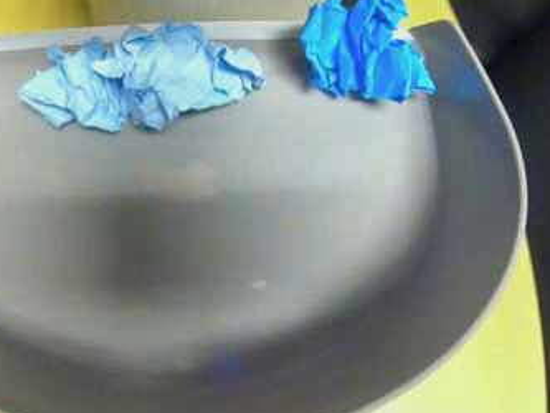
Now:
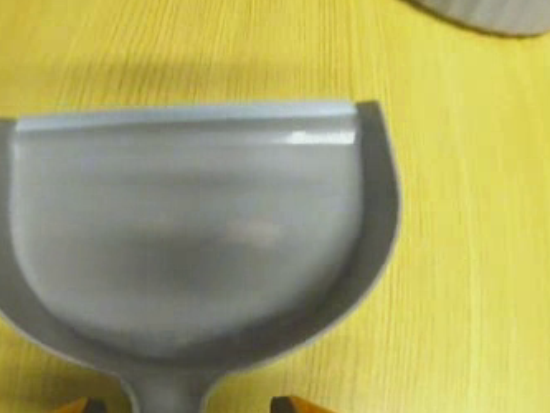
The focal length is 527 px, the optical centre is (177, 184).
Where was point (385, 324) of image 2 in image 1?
out of view
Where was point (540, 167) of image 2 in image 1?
hidden
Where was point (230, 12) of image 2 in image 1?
out of view
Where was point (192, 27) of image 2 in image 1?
out of view
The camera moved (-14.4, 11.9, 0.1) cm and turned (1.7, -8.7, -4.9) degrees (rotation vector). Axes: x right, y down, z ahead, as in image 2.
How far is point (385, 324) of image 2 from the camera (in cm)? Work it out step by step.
In image 1: out of view, so can't triangulate
Depth by eye: about 18.1 cm
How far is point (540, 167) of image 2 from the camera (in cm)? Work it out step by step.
In image 1: hidden, so can't triangulate
Depth by eye: about 20.4 cm
